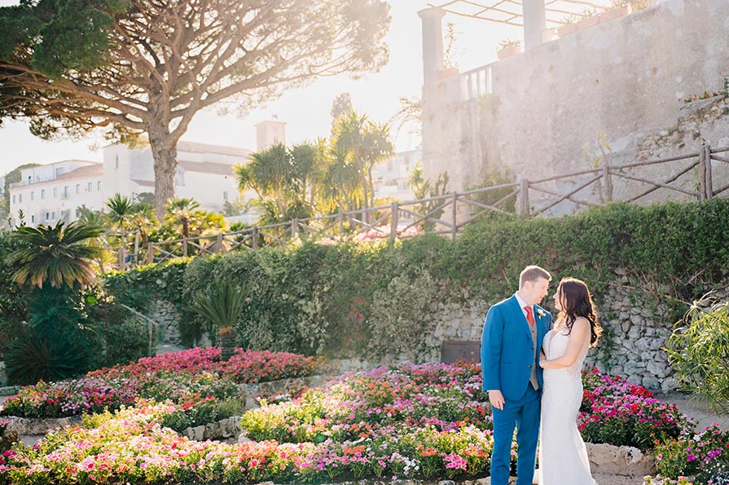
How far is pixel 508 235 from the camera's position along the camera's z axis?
11.4m

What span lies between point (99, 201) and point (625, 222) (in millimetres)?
49257

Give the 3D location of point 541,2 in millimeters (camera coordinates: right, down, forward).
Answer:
(4154, -5622, 16079)

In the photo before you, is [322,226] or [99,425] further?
[322,226]

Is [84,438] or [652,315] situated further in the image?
[652,315]

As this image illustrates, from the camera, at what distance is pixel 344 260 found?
1444 cm

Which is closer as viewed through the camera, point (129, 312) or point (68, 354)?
point (68, 354)

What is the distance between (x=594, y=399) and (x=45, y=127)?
23828 millimetres

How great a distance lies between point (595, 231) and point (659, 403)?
11.5ft

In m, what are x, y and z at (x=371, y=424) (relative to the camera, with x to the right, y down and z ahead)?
(0.08, 2.11, 7.95)

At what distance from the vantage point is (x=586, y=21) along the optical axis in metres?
15.1

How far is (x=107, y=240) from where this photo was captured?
24611 mm

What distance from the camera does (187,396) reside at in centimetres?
1004

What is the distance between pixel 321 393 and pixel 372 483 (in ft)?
11.9

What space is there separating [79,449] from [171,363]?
21.7 feet

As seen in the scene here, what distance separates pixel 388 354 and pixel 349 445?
267 inches

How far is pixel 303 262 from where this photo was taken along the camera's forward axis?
15387 millimetres

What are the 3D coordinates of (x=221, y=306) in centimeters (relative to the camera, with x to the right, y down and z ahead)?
(-291, 130, 1406)

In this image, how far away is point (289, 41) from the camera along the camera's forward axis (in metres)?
24.3

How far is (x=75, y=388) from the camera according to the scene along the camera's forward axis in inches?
454

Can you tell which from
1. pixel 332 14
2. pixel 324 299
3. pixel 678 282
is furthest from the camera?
pixel 332 14

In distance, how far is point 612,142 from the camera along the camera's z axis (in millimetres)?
14481

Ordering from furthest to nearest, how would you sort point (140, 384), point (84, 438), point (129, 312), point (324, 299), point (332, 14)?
point (332, 14), point (129, 312), point (324, 299), point (140, 384), point (84, 438)
